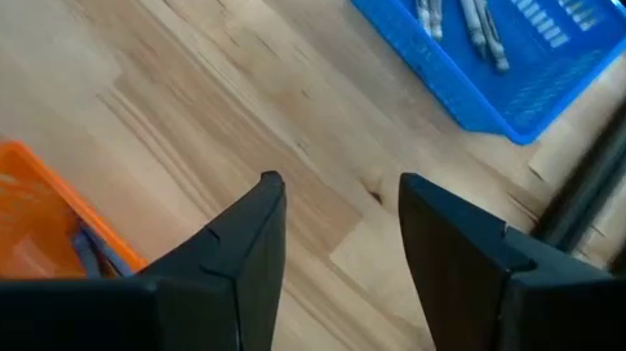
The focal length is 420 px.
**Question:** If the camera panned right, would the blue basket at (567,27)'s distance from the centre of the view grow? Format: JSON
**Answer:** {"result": "no"}

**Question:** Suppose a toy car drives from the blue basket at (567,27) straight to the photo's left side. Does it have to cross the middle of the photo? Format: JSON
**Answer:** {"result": "yes"}

